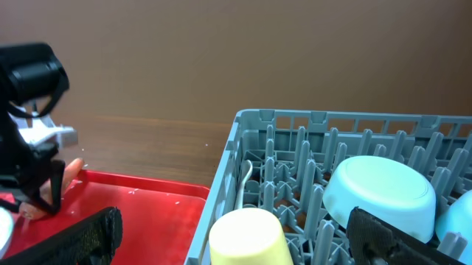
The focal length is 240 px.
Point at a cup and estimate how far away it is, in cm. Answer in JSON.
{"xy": [246, 238], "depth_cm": 17.1}
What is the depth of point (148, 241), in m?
0.303
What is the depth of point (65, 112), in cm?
74.9
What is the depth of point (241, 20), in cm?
53.8
